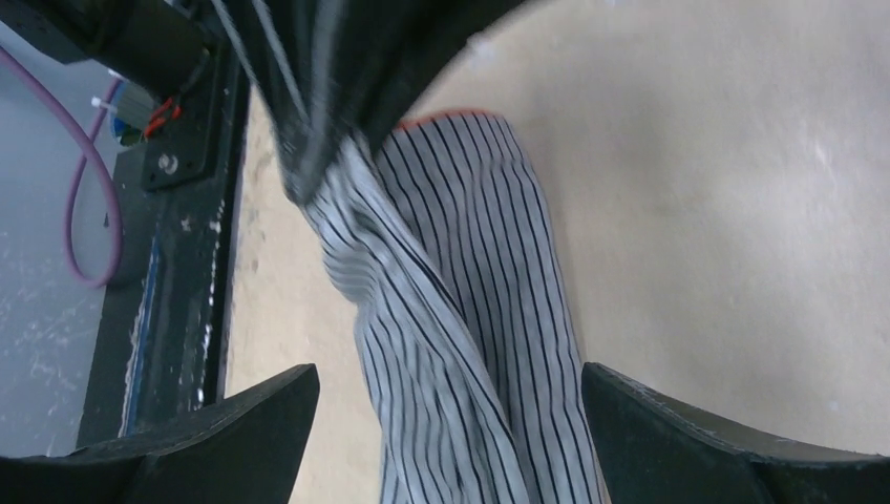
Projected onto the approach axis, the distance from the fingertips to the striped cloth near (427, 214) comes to 8 centimetres.
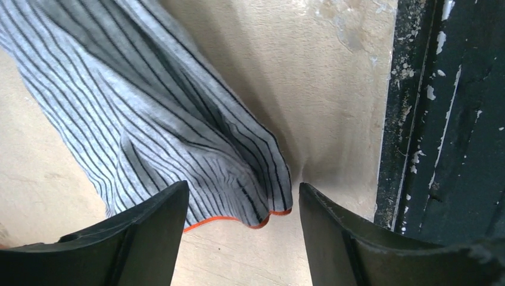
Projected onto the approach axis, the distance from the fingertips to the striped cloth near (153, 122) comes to 2 centimetres.
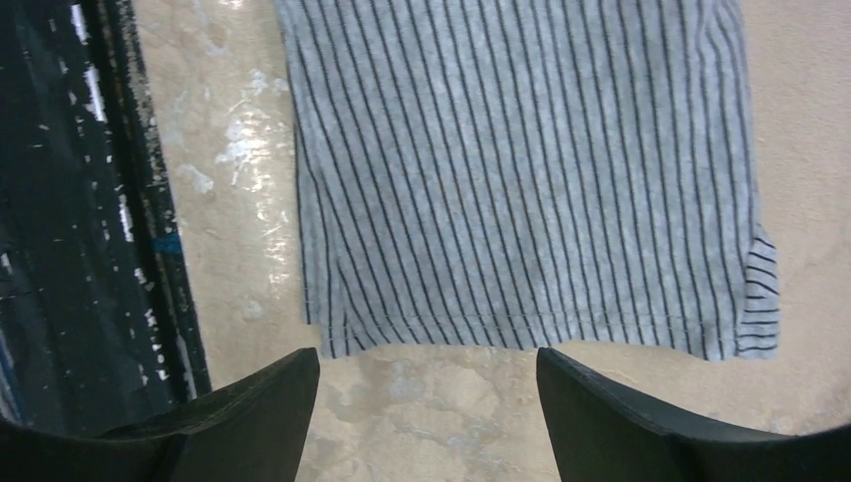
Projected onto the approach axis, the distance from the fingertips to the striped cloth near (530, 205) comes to 6 centimetres.
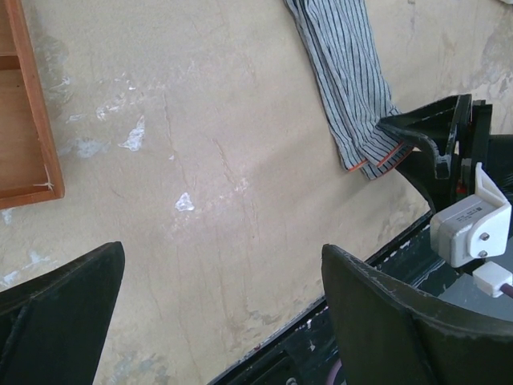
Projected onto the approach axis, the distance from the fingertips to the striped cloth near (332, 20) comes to 26 centimetres.
